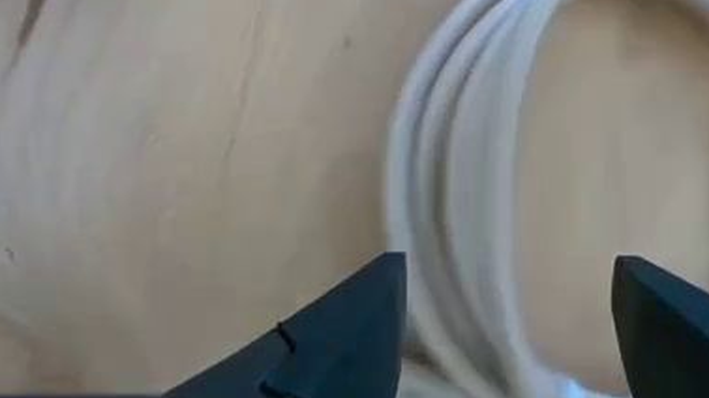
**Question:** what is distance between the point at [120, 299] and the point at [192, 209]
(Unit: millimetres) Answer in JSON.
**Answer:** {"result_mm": 24}

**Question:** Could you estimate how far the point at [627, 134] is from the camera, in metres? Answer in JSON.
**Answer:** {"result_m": 0.164}

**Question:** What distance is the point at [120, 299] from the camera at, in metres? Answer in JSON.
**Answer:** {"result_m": 0.139}

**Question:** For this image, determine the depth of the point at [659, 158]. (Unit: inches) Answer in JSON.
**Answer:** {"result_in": 6.5}

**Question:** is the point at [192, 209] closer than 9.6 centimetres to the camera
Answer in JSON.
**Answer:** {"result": false}

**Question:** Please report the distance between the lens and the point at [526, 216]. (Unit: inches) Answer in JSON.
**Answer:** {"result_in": 6.2}

